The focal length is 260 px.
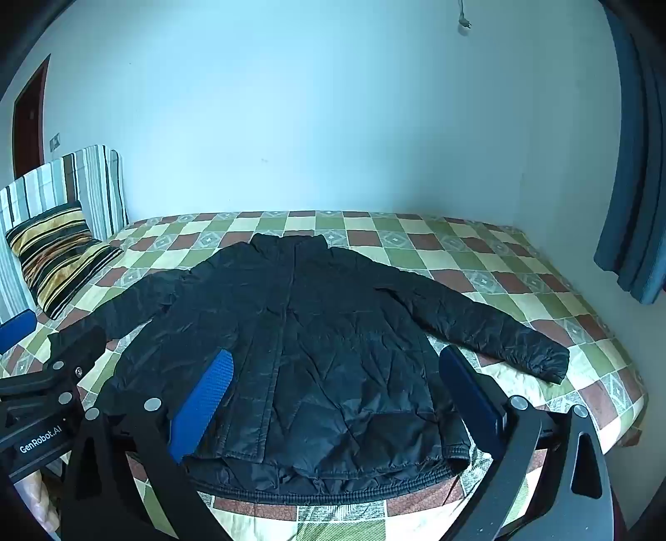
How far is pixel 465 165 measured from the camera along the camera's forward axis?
0.826 meters

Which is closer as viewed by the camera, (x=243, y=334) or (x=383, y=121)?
(x=243, y=334)

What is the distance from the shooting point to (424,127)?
76.5 cm

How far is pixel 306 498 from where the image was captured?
0.188 m

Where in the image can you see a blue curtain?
[637,167]

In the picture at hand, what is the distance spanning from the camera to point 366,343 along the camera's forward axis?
1.198 ft

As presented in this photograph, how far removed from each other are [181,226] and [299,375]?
2.651 feet

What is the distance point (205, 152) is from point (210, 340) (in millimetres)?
810

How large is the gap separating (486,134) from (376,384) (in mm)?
983

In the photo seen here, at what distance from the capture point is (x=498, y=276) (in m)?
0.591

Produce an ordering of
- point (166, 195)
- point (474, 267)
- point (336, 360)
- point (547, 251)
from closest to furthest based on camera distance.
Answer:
point (336, 360) → point (474, 267) → point (547, 251) → point (166, 195)

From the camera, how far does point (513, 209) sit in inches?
35.41

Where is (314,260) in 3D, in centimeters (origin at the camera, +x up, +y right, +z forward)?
(4.3, -4.9, 57.9)

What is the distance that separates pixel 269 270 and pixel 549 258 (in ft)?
3.200

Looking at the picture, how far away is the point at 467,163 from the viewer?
32.33 inches

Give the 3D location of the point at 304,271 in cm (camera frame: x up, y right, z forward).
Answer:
(1.6, -6.5, 54.0)

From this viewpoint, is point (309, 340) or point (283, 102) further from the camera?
point (283, 102)

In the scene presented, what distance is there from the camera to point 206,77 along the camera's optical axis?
0.648m
